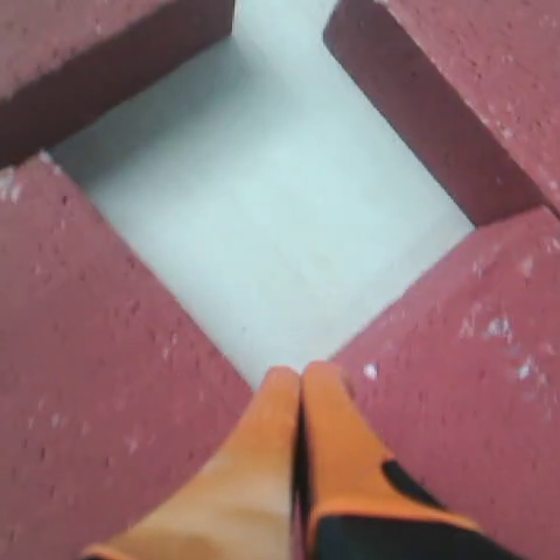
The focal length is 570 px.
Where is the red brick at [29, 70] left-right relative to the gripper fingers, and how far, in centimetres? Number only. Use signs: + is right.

-8.1

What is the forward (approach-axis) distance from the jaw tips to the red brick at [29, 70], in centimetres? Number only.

8.0

